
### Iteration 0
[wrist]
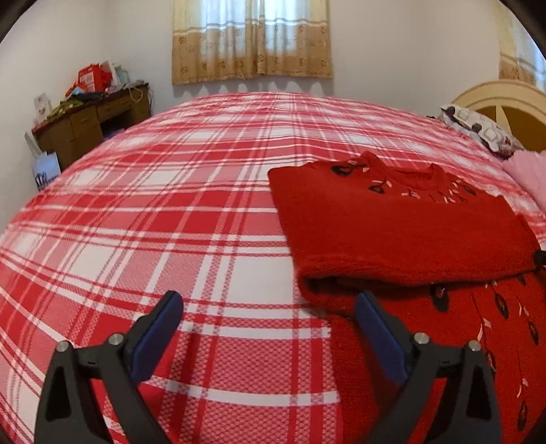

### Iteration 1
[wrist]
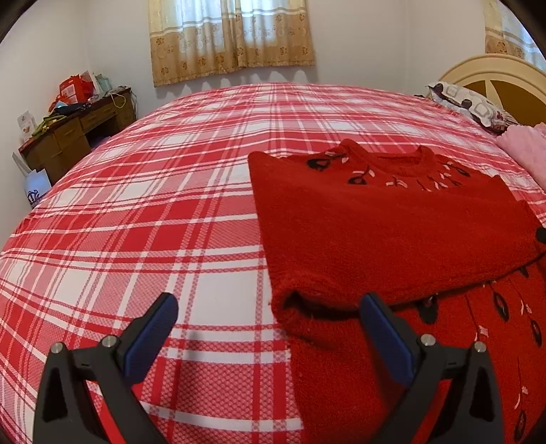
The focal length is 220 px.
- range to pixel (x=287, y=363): 10 cm
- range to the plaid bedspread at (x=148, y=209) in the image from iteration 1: 22 cm
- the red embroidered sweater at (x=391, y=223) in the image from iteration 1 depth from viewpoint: 15 cm
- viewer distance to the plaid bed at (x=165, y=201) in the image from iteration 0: 23 cm
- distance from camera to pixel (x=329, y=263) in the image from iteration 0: 12 cm
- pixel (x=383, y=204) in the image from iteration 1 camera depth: 17 cm
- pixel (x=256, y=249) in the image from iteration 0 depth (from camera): 18 cm
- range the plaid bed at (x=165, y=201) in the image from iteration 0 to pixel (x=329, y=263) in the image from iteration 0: 20 cm
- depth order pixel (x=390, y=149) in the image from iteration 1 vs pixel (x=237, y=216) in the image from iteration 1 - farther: pixel (x=390, y=149) in the image from iteration 1
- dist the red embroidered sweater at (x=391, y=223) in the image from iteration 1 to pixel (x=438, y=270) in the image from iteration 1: 5 cm
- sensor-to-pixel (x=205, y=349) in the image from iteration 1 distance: 11 cm
